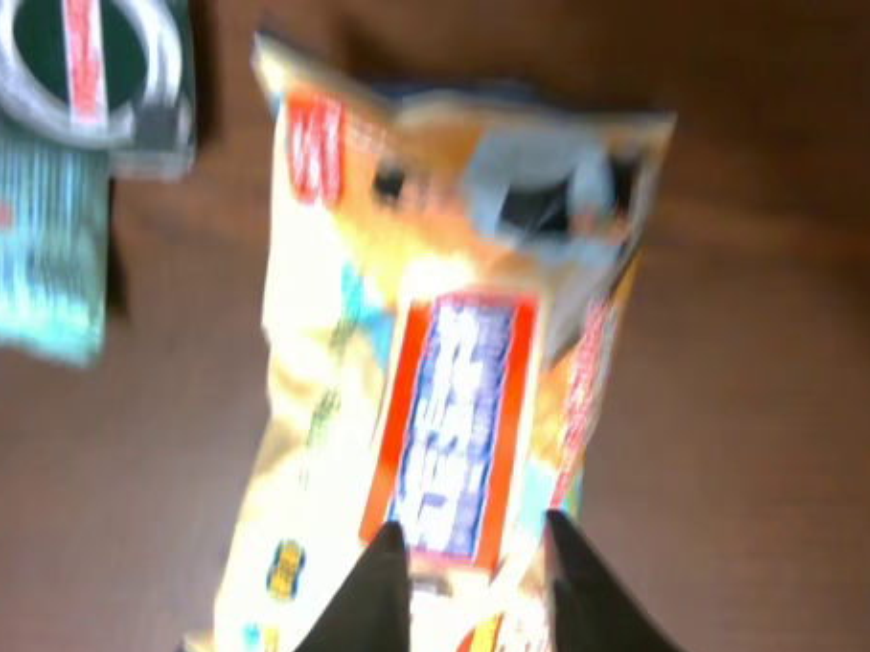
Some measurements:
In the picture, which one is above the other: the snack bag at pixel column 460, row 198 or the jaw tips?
In the picture, the snack bag at pixel column 460, row 198 is above the jaw tips.
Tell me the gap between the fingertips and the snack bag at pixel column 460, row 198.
Distance is 114 millimeters.
